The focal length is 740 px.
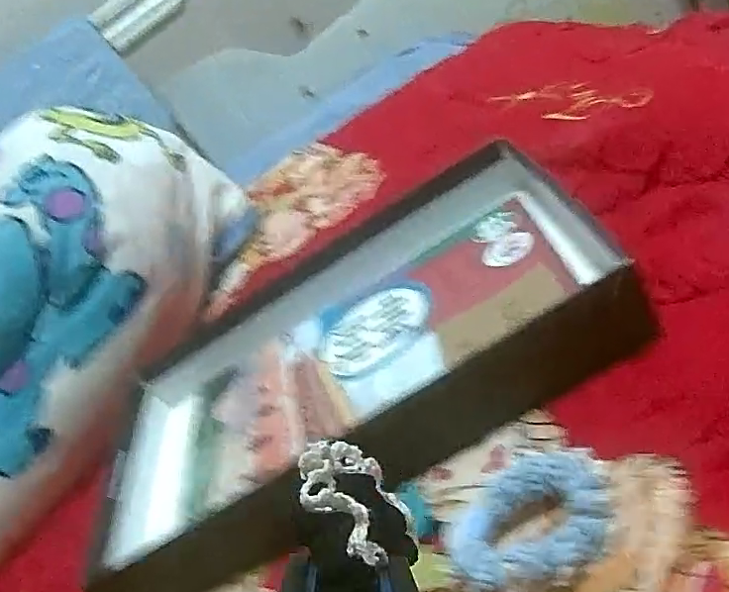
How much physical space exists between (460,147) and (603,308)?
1.118 ft

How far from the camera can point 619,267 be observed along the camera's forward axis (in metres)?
0.29

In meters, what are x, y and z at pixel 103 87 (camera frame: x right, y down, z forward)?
(-0.451, -0.376, 1.209)

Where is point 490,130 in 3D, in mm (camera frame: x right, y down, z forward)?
(104, -140, 601)

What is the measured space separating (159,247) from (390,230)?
20.8 centimetres

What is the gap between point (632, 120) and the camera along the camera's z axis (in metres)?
0.45

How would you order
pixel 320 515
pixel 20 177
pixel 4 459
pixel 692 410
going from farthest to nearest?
pixel 20 177 > pixel 4 459 > pixel 692 410 > pixel 320 515

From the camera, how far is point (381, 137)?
0.77 metres

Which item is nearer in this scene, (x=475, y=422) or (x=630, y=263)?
(x=630, y=263)

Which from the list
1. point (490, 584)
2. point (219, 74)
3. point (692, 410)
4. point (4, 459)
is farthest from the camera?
point (219, 74)

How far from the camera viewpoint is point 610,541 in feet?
0.77

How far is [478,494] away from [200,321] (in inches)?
16.95

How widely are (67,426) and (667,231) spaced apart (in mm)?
436

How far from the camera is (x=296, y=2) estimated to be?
1.27 m

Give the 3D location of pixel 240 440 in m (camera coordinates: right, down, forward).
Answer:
(-0.076, 0.087, 0.438)

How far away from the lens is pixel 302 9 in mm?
1277

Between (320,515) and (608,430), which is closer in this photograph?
(320,515)

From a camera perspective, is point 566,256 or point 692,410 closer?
point 692,410

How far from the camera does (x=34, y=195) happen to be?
1.861 feet

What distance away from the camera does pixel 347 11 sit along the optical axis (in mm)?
1299

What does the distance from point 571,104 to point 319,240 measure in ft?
0.78

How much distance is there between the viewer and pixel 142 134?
0.70 m

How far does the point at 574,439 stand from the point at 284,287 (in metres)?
0.27
